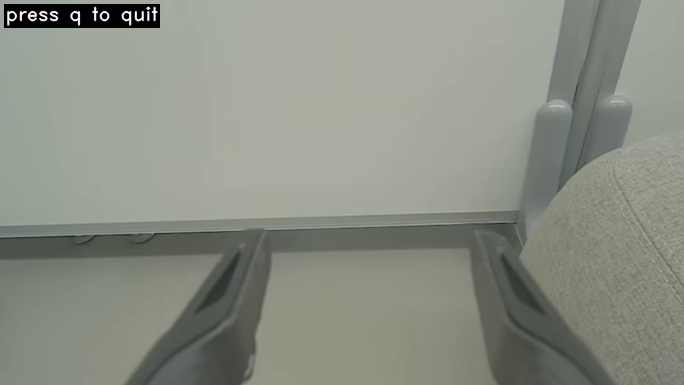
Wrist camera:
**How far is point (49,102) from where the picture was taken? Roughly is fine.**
0.58m

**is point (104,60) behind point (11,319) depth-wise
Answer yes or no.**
no

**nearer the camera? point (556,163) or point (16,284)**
point (556,163)

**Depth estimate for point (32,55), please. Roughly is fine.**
0.55m

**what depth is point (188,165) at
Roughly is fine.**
0.63m

